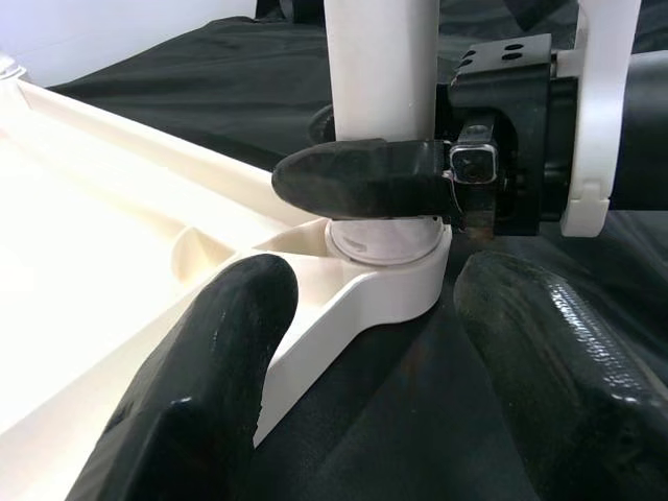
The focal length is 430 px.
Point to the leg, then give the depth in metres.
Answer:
[381, 63], 0.120 metres

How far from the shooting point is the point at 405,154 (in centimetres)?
11.7

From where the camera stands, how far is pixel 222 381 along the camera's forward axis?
6.0 cm

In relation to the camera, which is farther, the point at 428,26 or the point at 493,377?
the point at 428,26

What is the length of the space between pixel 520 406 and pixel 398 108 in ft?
0.291

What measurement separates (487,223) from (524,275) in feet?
0.148

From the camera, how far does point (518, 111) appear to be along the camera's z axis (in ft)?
0.370

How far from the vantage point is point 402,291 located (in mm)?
159

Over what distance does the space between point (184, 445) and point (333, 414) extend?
0.320 ft

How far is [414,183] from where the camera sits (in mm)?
116

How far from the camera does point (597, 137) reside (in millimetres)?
105

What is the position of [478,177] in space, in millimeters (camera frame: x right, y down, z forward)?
(37, -19, 111)

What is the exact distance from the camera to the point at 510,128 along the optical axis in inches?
4.56

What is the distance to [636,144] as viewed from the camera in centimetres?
10.6

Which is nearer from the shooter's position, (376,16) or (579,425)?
(579,425)

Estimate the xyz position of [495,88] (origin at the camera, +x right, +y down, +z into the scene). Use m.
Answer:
(0.043, -0.044, 0.115)

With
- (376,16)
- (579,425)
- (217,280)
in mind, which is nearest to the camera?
(579,425)
